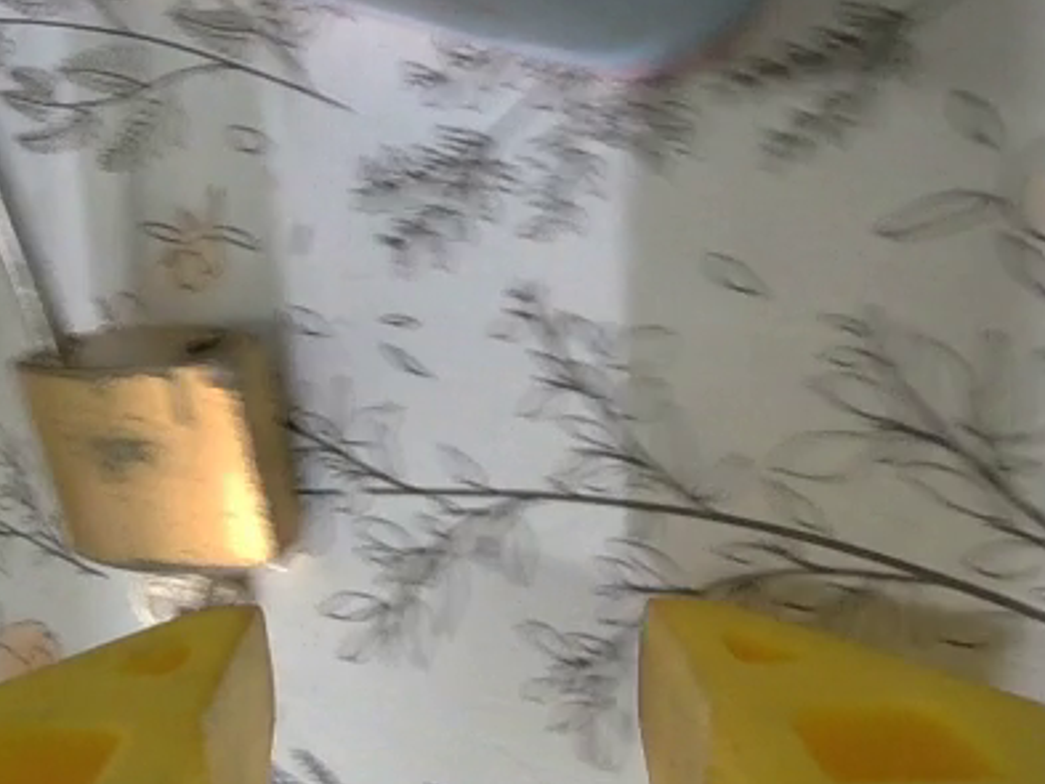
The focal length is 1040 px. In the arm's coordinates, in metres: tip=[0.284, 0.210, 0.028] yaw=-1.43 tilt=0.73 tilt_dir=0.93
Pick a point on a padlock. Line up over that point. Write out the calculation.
Padlock: at (150, 453)
Spot straight below the gripper: (537, 612)
Gap right in the image ≈ -0.039 m
Gap up in the image ≈ 0.016 m
Image right, in the arm's axes = (cos(yaw), sin(yaw)) = (cos(-1.43), sin(-1.43)) = (0.140, -0.990)
Image up, in the arm's axes = (-sin(yaw), cos(yaw)) = (0.990, 0.140)
Move = gap right × image right + gap up × image up = -0.039 × (0.140, -0.990) + 0.016 × (0.990, 0.140) = (0.010, 0.041) m
Goal = tip + move = (0.284, 0.210) + (0.010, 0.041) = (0.294, 0.251) m
Distance to move = √(0.010² + 0.041²) = 0.042 m
Already lined up (within 0.02 m)? 0.042 ≥ 0.02, so no
